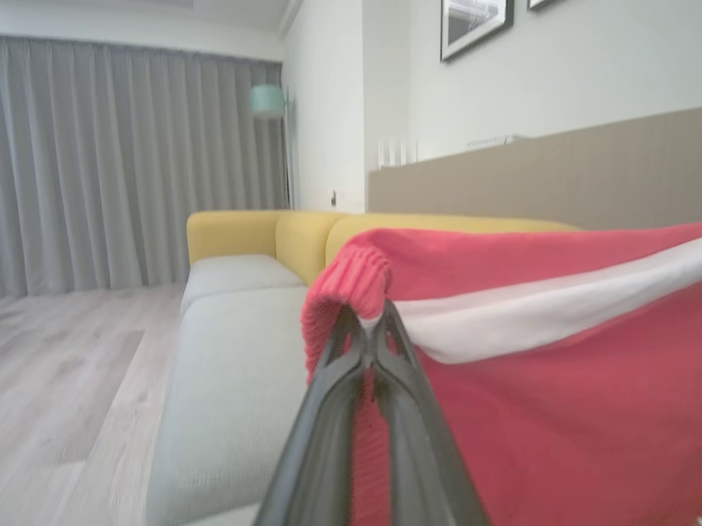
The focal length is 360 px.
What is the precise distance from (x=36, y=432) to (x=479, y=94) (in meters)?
2.022

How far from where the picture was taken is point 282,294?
1.431 m

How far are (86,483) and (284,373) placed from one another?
69.8 centimetres

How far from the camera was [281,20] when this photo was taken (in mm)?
3328

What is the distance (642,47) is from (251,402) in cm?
125.2

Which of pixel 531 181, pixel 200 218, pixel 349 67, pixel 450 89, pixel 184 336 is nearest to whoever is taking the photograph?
pixel 531 181

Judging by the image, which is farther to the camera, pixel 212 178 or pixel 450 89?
pixel 212 178

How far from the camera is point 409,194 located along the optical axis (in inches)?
60.80

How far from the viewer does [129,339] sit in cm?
199.8

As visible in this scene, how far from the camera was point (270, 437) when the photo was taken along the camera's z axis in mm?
566

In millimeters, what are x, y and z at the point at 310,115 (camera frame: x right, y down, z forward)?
(-310, -1133, 2804)

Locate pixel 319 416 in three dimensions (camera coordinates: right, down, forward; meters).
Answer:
(-0.006, 0.028, 0.064)

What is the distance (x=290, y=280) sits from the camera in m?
1.786

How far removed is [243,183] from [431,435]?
380.3 centimetres

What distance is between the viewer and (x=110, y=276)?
128.12 inches

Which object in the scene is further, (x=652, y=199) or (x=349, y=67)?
(x=349, y=67)

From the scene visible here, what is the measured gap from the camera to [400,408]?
0.068 meters

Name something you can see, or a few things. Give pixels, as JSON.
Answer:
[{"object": "garment", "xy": [594, 380]}]
